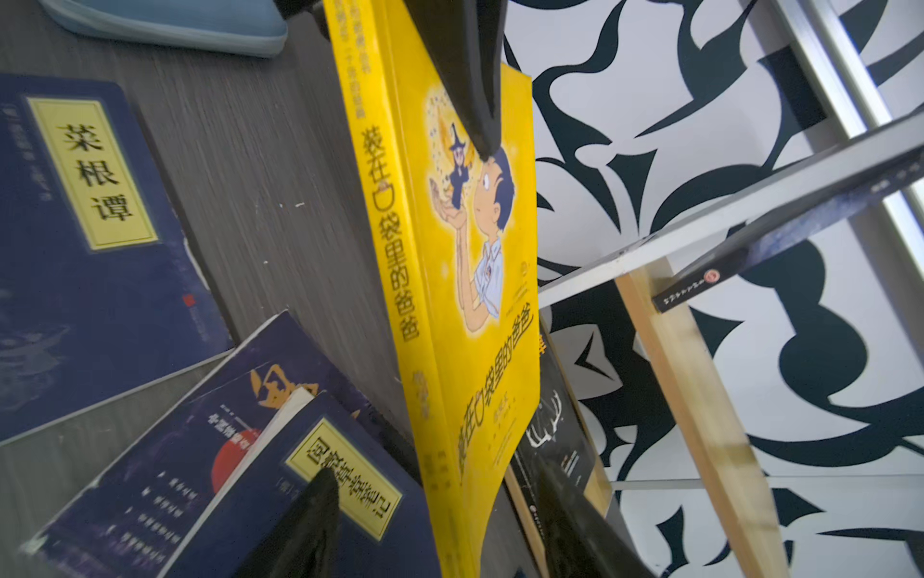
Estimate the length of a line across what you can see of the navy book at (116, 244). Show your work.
Real size: about 19.0 cm
Endpoints: (116, 85), (116, 396)
Size in pixels = 396 - 85 = 311 px
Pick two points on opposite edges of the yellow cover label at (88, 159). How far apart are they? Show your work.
Real size: about 9.2 cm
Endpoints: (63, 99), (124, 245)
Size in pixels = sqrt((124 - 63)^2 + (245 - 99)^2) = 158 px
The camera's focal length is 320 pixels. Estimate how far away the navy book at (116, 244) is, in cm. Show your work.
Depth = focal length * real size / size in pixels = 320 * 19.0 / 311 = 19.5 cm
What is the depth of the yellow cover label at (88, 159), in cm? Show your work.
Depth = focal length * real size / size in pixels = 320 * 9.2 / 158 = 18.6 cm
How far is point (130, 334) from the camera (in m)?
0.186
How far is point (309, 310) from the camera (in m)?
0.277
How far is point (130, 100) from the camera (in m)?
0.233
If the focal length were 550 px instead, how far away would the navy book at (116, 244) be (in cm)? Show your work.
Depth = focal length * real size / size in pixels = 550 * 19.0 / 311 = 33.6 cm
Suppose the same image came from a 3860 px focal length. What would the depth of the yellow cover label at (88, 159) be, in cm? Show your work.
Depth = focal length * real size / size in pixels = 3860 * 9.2 / 158 = 224.8 cm
